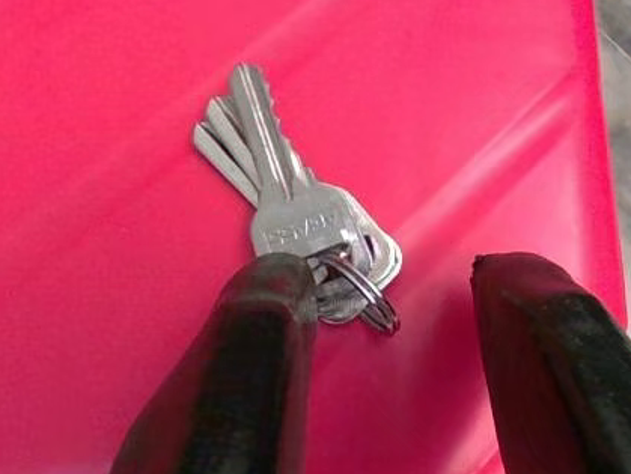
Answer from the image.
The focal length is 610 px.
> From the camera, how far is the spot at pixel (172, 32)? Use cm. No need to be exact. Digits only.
13
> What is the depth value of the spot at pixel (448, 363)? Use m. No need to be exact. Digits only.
0.10
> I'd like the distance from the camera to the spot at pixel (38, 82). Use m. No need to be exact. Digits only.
0.13
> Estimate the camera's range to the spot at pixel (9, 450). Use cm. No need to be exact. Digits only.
10
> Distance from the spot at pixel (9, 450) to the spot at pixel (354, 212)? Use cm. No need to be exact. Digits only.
7
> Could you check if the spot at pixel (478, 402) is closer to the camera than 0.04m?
No
